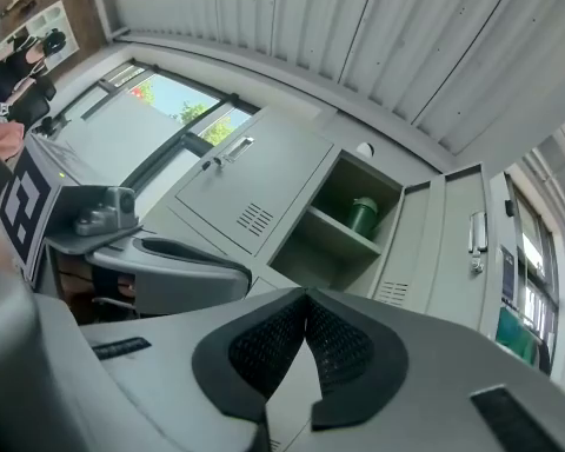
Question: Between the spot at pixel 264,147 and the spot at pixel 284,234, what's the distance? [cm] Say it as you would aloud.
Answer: twenty-six centimetres

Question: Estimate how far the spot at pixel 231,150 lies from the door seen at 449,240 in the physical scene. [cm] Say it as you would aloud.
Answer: fifty-eight centimetres

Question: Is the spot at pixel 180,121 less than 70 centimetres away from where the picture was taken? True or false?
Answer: false

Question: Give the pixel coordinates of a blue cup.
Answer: no blue cup in view

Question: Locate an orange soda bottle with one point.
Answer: no orange soda bottle in view

